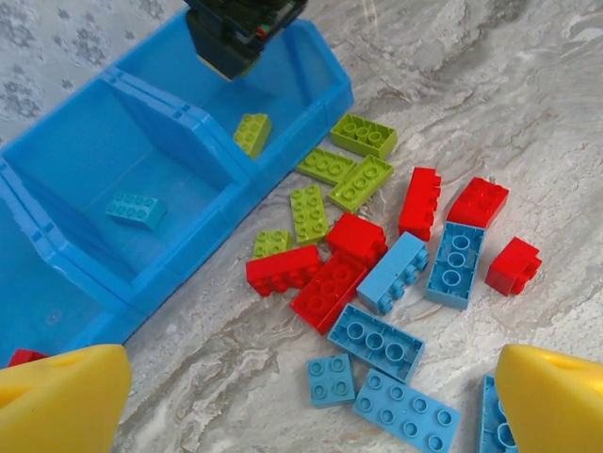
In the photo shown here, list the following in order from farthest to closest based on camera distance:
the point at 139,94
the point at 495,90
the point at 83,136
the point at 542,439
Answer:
1. the point at 83,136
2. the point at 495,90
3. the point at 139,94
4. the point at 542,439

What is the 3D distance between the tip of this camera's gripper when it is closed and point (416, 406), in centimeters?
18.4

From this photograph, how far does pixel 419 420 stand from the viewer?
0.779ft

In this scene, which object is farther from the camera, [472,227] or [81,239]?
[81,239]

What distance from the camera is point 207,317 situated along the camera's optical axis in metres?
0.343

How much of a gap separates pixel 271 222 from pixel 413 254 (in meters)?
0.155

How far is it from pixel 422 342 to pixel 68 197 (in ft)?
1.422

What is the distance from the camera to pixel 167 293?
1.106 feet

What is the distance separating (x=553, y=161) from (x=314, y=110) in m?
0.229

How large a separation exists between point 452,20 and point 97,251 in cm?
50.8

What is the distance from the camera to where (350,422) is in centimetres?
26.5

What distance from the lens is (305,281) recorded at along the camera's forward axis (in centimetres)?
32.5

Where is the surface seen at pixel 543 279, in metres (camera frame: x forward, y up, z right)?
(0.281, -0.040, 0.182)

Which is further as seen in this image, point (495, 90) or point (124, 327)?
point (495, 90)

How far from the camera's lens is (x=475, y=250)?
29.0 centimetres

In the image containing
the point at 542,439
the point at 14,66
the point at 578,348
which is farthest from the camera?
the point at 14,66

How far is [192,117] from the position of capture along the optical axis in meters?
0.326

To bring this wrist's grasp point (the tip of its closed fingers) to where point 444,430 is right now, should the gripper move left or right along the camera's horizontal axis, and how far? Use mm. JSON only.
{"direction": "right", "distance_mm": 86}

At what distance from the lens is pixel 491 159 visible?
35.3 centimetres

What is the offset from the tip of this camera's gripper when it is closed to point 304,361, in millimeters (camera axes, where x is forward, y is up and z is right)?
(204, -73, -2)

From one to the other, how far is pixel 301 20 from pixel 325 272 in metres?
0.249

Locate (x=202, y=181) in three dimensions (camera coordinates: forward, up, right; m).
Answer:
(0.440, 0.054, -0.124)

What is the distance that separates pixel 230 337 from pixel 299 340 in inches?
2.51

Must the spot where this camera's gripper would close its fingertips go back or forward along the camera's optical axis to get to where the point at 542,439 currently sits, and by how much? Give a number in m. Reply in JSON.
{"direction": "back", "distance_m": 0.017}

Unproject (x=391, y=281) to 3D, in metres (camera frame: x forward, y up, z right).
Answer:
(0.280, -0.041, 0.065)

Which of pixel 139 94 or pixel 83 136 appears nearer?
pixel 139 94

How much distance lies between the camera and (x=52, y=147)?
414 millimetres
